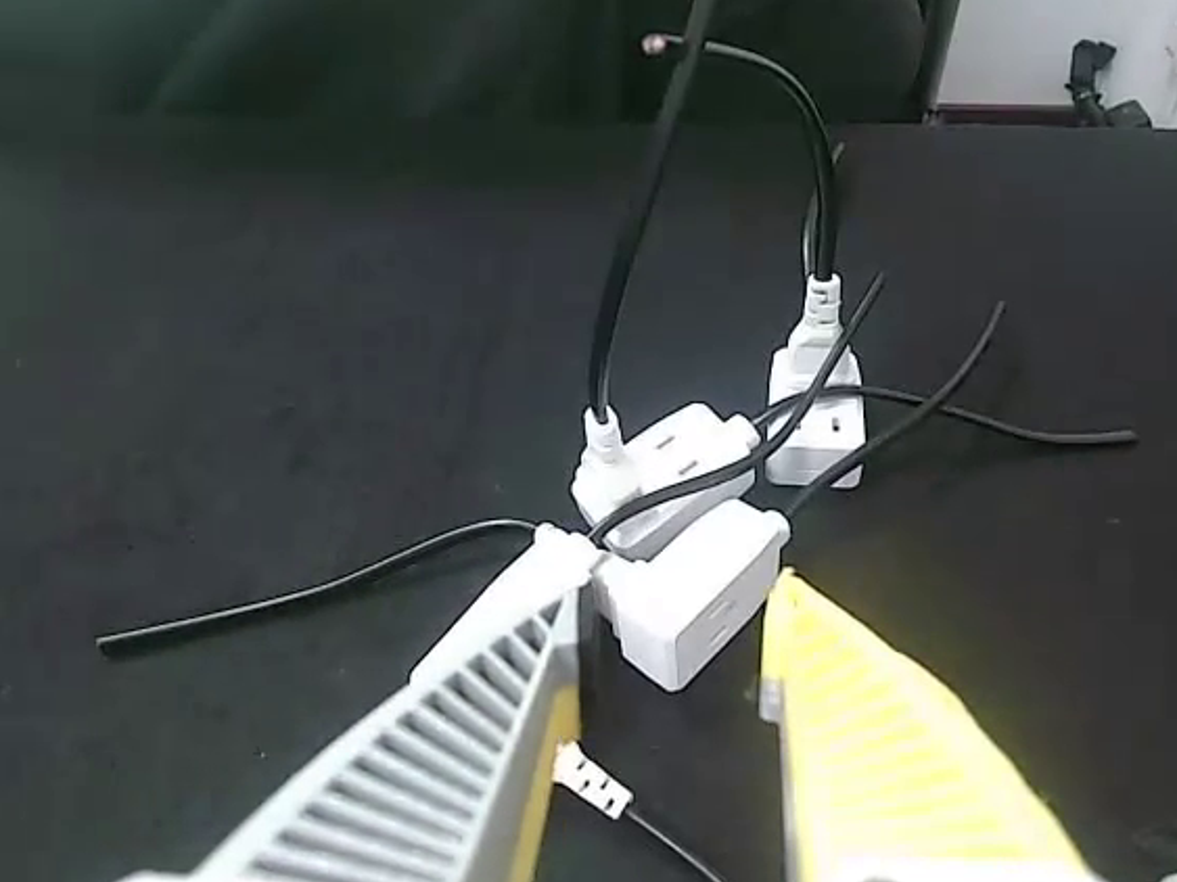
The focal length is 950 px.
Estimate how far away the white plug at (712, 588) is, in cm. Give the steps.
True span ≈ 4.8 cm
Opposite edges: (617, 636), (777, 556)
Apparent span = √((777 - 617)² + (636 - 556)²) = 179 px
Depth = focal length × true span / apparent span = 950 × 4.8 / 179 = 25.5 cm
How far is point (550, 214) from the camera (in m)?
0.39
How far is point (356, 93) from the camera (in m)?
0.45
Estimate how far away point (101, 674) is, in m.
0.26
